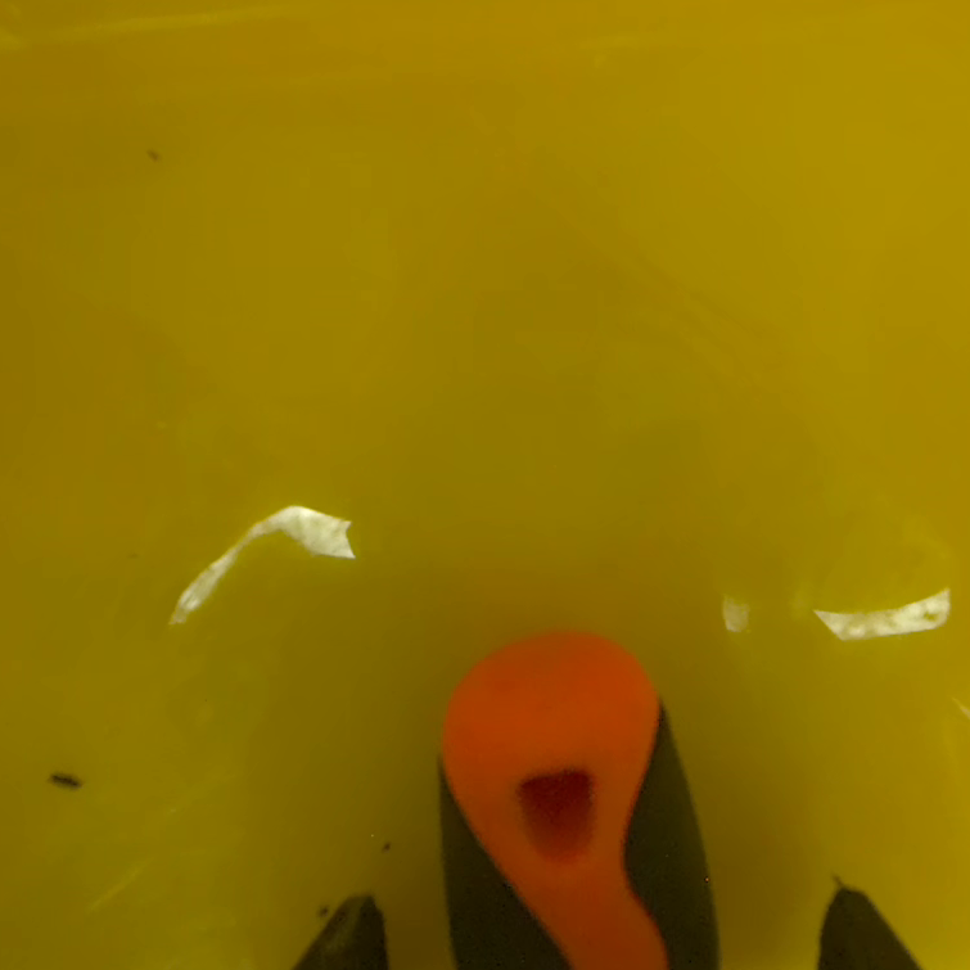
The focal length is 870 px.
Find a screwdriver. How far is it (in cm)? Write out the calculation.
Pixel: (574, 857)
Edge pixels: (455, 962), (716, 936)
Size in the image = sqrt((716 - 455)^2 + (962 - 936)^2) = 262 px
Physical size: about 2.4 cm
Distance = focal length * physical size / size in the image = 870 * 2.4 / 262 = 8.0 cm
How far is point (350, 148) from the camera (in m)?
0.08
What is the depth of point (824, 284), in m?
0.09
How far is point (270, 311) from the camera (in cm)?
8.4
